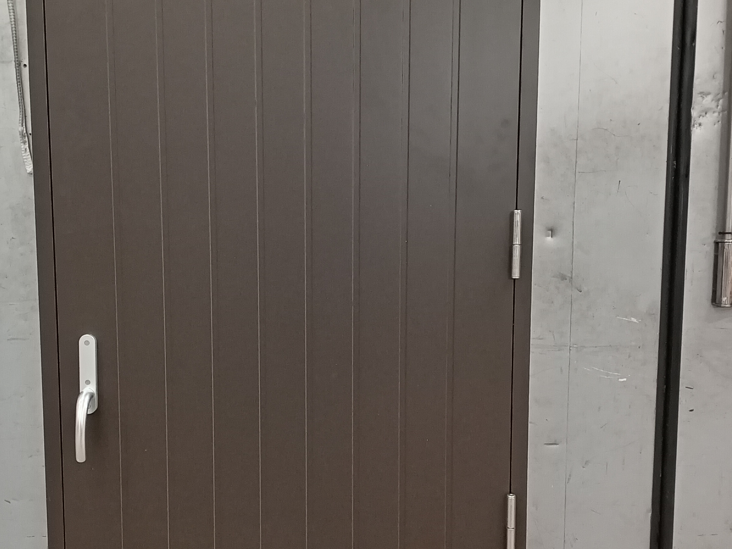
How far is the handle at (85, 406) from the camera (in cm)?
171.5
